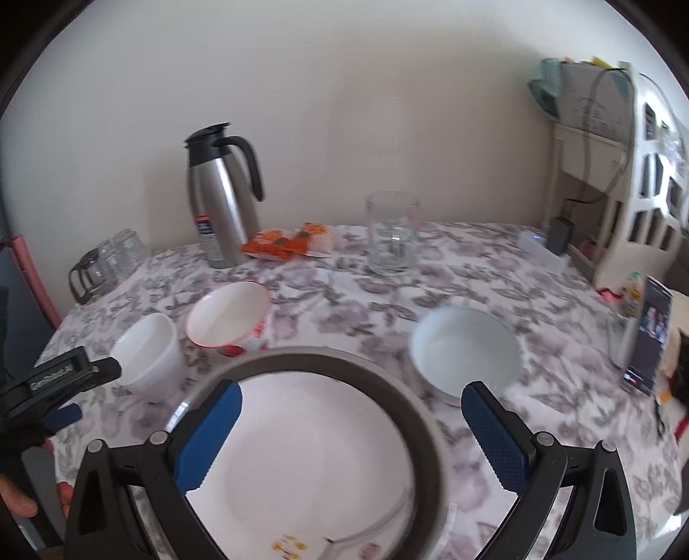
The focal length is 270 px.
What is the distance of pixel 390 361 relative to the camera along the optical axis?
0.944 ft

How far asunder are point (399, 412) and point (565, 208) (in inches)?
18.07

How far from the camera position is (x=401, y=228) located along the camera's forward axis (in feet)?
1.16

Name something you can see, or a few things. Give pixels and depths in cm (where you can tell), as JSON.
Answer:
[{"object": "steel thermos", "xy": [221, 194], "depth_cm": 40.5}, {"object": "empty glass", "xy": [392, 232]}]

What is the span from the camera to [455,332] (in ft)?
0.88

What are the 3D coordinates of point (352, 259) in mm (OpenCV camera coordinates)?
(4, -74, 442)

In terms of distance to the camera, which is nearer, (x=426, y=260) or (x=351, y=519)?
(x=351, y=519)

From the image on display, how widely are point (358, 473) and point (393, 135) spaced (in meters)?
0.57

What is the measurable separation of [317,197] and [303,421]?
1.599 feet

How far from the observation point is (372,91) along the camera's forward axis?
16.10 inches

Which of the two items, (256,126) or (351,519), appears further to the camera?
(256,126)

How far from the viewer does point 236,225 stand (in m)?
0.45

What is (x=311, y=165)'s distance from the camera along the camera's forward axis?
511 millimetres

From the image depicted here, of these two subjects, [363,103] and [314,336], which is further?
[363,103]

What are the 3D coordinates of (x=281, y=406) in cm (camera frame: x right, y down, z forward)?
(-5.7, 8.7, 20.8)

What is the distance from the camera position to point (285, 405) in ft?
0.68

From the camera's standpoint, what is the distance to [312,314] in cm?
35.8

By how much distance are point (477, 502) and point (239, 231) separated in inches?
20.82
